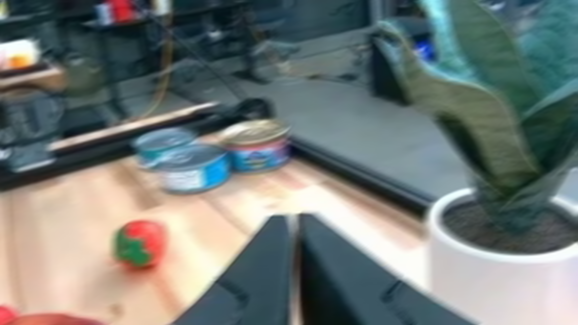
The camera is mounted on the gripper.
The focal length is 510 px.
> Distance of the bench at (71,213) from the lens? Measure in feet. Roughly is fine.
2 ft.
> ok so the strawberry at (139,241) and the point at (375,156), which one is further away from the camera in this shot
The point at (375,156).
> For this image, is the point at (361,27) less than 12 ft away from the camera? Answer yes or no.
No.
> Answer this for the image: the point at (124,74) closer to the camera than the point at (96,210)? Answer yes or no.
No.
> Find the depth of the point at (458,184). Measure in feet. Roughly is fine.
8 ft.
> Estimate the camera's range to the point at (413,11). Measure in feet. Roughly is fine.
13 ft.
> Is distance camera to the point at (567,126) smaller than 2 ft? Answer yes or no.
Yes.
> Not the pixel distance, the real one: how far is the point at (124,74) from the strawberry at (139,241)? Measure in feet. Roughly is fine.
16 ft.
